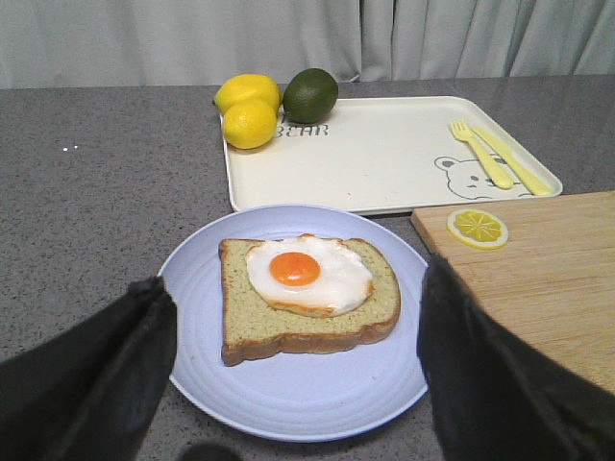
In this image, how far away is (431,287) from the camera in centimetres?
10.7

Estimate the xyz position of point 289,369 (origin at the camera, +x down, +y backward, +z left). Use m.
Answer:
(0.114, -0.338, 0.013)

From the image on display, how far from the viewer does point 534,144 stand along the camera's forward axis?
64.5cm

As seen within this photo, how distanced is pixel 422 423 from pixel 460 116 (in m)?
0.487

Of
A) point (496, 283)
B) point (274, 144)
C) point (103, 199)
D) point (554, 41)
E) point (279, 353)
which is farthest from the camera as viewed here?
point (554, 41)

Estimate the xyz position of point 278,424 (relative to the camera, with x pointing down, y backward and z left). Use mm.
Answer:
(135, -297, 19)

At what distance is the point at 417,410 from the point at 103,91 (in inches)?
23.69

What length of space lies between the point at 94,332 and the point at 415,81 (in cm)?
79.5

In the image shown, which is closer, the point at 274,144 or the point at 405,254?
the point at 405,254

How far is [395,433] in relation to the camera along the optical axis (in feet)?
1.023

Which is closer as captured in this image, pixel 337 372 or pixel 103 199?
pixel 337 372

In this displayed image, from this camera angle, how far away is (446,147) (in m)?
0.616

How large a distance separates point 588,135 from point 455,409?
2.318 feet

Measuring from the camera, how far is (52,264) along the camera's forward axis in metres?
0.410

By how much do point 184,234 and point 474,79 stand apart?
60.9 centimetres

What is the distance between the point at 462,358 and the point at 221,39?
68.5cm

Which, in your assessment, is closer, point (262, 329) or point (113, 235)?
point (262, 329)

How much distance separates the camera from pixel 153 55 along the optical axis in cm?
68.7

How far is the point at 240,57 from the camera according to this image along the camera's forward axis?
72.1cm

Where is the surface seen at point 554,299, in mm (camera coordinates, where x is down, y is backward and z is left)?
(74, -393, -204)

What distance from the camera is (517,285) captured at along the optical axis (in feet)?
1.320

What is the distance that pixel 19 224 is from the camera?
0.449m

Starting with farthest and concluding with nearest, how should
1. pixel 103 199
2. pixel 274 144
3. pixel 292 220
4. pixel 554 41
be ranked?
1. pixel 554 41
2. pixel 274 144
3. pixel 103 199
4. pixel 292 220
